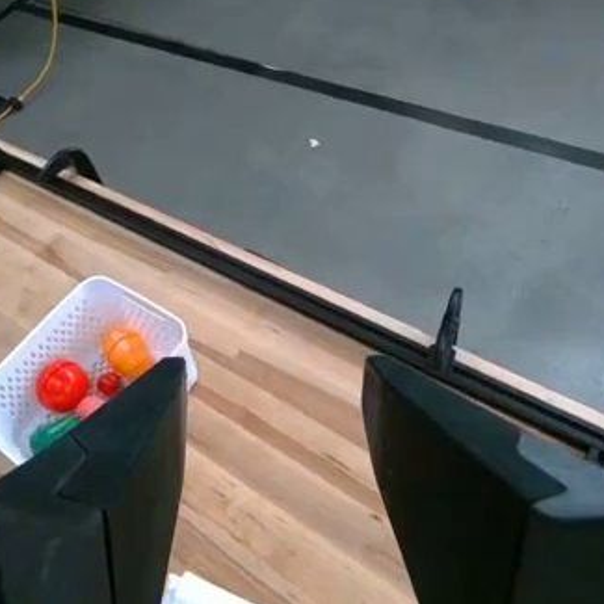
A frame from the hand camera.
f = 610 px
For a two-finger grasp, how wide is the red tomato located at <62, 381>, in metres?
Approximately 0.052 meters.
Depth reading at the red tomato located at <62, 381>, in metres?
0.620 meters, roughly.
